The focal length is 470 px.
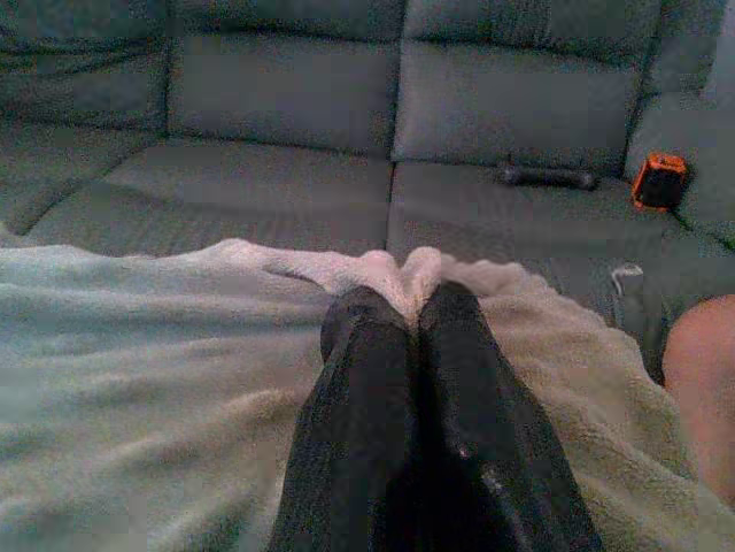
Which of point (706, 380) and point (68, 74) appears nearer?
point (706, 380)

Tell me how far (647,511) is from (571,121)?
3.628 ft

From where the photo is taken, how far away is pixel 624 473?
0.257ft

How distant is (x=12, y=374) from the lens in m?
0.100

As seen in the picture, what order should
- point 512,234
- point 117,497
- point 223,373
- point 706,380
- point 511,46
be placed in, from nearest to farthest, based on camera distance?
point 117,497, point 223,373, point 706,380, point 512,234, point 511,46

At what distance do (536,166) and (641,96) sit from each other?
12.60 inches

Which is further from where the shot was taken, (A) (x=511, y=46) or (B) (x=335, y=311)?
(A) (x=511, y=46)

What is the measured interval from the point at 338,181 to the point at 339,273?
0.833 m

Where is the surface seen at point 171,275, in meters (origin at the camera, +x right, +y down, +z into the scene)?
(-0.053, 0.001, 0.125)

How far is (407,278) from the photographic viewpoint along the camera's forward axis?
0.352 ft

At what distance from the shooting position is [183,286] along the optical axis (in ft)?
0.405

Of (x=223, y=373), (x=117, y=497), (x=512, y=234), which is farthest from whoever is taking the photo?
(x=512, y=234)

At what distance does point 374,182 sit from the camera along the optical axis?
0.941 metres

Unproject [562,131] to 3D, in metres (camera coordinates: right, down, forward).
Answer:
(0.434, -0.310, 1.034)

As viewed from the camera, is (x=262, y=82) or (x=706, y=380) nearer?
(x=706, y=380)

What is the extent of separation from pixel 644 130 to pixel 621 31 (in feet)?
0.715

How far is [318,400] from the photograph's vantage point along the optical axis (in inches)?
2.57

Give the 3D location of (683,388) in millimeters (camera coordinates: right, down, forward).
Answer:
(438, 162, 641)

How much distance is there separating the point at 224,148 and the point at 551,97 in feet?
2.394

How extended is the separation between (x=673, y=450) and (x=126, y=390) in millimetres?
111

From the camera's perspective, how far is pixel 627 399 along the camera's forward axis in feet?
0.331

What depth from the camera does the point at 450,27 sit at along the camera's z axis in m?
1.012

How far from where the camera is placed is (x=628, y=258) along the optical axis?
0.758 metres
